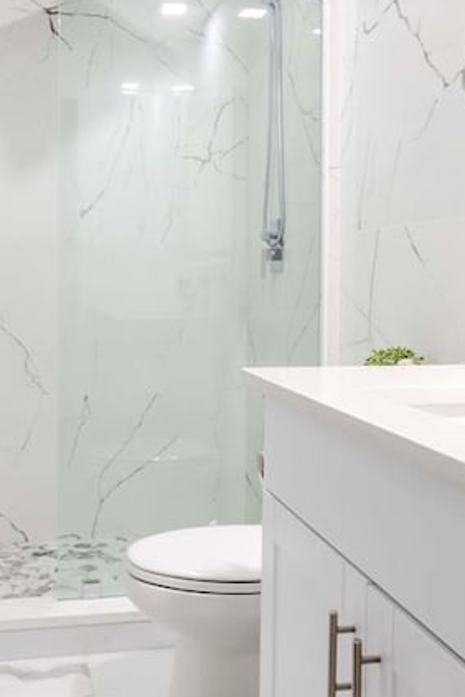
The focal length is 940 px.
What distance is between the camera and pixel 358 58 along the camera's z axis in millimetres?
2629

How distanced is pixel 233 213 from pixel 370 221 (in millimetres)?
546

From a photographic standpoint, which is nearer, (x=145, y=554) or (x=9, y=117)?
(x=145, y=554)

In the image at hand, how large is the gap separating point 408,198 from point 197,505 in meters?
1.23

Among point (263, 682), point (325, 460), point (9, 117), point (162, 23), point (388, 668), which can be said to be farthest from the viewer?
point (9, 117)

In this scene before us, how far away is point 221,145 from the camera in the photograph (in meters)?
2.91

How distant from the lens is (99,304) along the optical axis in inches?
114

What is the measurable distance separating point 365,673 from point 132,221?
6.58ft

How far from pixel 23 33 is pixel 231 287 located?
134 centimetres

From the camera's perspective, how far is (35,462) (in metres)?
3.57

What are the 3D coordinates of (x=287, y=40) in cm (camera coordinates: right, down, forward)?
(17, -95, 288)

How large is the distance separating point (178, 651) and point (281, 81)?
5.61ft

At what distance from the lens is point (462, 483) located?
0.80 meters

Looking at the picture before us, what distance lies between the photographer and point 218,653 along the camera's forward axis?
2004mm

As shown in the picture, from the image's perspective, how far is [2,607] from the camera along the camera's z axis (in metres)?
2.66

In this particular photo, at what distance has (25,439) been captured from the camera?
3.56 metres

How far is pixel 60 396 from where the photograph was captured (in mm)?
2970

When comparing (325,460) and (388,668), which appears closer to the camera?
(388,668)

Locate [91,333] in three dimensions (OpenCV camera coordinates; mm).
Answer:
(-435, -48, 2897)

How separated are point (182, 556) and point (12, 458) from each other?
1.66 m

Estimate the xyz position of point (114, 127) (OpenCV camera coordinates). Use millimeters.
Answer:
(-362, -679, 2857)

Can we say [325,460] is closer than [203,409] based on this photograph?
Yes

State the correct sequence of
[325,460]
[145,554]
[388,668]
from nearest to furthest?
[388,668]
[325,460]
[145,554]
